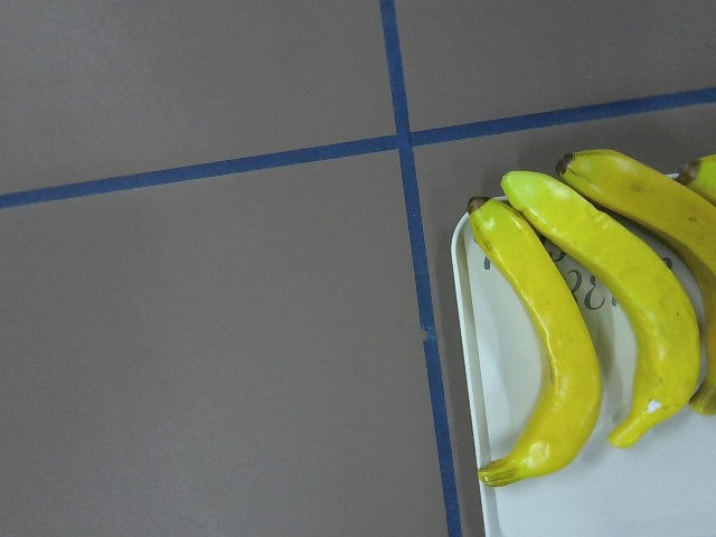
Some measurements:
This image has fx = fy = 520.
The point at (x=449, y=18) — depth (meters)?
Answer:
0.353 meters.
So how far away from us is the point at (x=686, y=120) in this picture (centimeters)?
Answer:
34.5 centimeters.
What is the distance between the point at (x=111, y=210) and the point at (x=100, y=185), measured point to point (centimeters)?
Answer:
2.1 centimeters.
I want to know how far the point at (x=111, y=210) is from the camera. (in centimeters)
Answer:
38.1 centimeters.
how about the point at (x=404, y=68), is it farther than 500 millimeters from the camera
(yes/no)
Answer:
No.
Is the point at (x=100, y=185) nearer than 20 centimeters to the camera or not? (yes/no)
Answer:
No.
